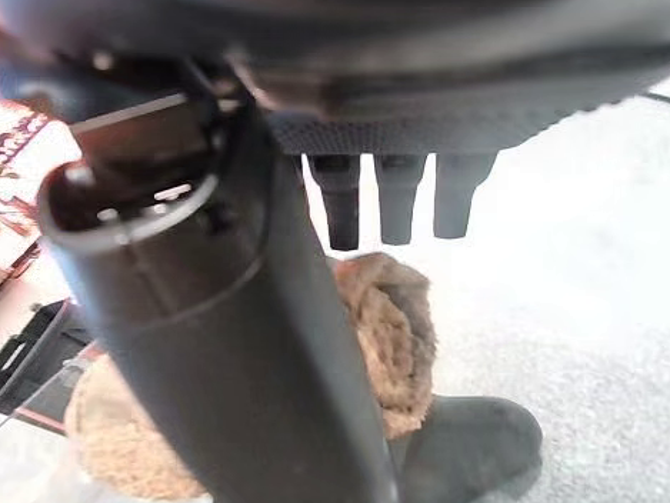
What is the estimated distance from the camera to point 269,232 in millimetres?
62

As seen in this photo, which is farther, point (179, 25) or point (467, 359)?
point (467, 359)

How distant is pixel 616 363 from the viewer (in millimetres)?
431

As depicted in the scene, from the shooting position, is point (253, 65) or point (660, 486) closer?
point (253, 65)

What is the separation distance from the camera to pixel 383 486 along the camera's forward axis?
0.098 meters

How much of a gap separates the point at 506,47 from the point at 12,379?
3.450ft

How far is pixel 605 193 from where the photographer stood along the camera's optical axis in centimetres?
60.1

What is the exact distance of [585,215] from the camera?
59.7cm

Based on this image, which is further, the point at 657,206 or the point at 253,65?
the point at 657,206

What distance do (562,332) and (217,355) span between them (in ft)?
1.713

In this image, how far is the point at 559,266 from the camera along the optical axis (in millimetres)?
563

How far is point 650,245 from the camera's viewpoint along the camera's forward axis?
504 mm

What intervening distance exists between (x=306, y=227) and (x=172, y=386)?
32 millimetres

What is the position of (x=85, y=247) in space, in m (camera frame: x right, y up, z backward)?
(-0.030, 0.000, -0.054)

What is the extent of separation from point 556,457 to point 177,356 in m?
0.462

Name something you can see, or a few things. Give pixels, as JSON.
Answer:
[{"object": "cloth", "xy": [397, 330]}]

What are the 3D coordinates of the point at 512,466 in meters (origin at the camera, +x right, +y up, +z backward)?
(0.183, -0.223, -0.429)

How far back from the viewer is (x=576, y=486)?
0.382 metres
